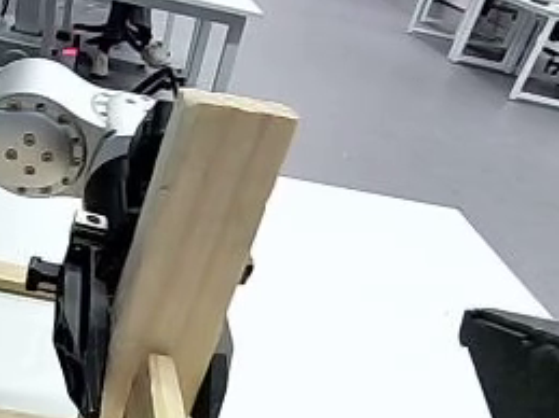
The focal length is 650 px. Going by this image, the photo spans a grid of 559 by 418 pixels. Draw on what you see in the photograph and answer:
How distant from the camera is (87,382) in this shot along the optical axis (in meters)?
0.21

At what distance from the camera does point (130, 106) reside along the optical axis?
0.32 m

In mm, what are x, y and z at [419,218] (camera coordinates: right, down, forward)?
(160, 15, 834)

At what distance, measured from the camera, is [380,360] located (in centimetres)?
53.5

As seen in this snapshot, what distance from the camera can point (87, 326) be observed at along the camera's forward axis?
21.6cm

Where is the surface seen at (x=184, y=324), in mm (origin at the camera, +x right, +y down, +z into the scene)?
(-30, 38, 211)

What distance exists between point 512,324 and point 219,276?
125 mm

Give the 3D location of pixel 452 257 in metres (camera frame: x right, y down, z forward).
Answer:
(0.179, 0.055, 0.755)

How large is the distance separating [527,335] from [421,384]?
455mm

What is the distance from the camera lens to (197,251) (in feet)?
0.67

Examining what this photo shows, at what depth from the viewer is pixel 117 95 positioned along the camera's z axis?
1.061ft

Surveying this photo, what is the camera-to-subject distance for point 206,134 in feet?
0.64

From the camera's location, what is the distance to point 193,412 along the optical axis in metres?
0.23

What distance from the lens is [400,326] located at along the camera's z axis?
59.2cm
